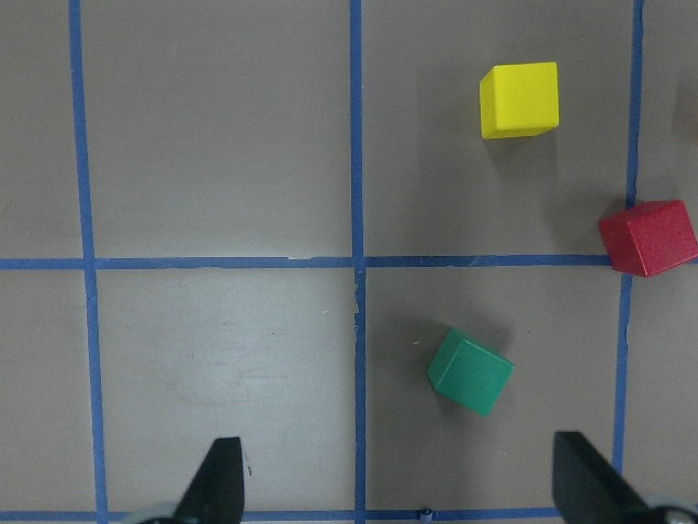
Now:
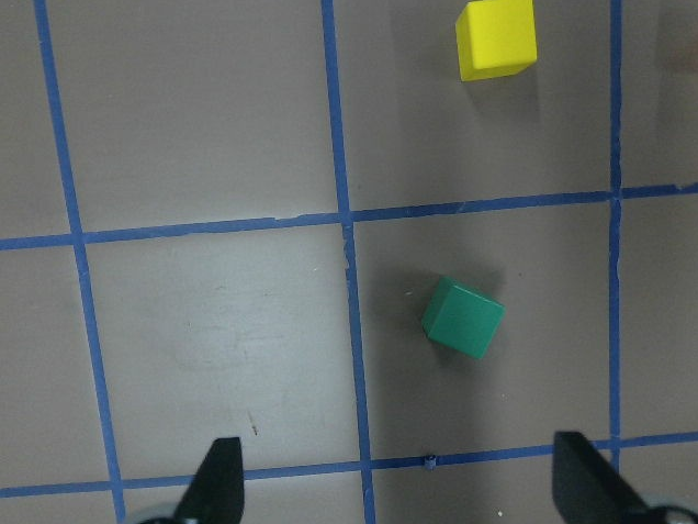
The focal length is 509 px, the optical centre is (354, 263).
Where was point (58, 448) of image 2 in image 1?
[47, 475]
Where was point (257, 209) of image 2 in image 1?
[271, 247]
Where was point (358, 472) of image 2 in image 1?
[351, 521]
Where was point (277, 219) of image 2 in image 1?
[290, 259]
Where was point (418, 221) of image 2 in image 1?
[431, 271]
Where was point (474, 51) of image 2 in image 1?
[497, 111]
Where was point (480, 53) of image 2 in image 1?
[502, 114]
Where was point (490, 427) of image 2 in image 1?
[488, 485]
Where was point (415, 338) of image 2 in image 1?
[419, 389]
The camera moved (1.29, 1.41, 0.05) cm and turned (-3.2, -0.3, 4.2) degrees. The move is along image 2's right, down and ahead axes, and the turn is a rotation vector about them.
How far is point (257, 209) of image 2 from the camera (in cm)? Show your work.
Same point in image 1: (271, 247)
Lens distortion: small
Without the rotation = (271, 247) rotated by (3.2, 0.3, -4.2) degrees = (271, 225)
Shift in y = 225 − 209 = 16 px
Pixels from centre = 225 − 263 = -38 px
Depth = (focal length × move down − pixels from centre × move ahead) ÷ shift = (509 × 1.41 − (-38) × 0.05) ÷ 16 = (717.69 − (-1.9)) ÷ 16 = 719.59 ÷ 16 = 45.0 cm
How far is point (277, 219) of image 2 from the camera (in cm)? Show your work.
Same point in image 1: (290, 259)
Lens distortion: small
Without the rotation = (290, 259) rotated by (3.2, 0.3, -4.2) degrees = (291, 235)
Shift in y = 235 − 219 = 16 px
Pixels from centre = 235 − 263 = -28 px
Depth = (focal length × move down − pixels from centre × move ahead) ÷ shift = (509 × 1.41 − (-28) × 0.05) ÷ 16 = (717.69 − (-1.4)) ÷ 16 = 719.09 ÷ 16 = 44.9 cm
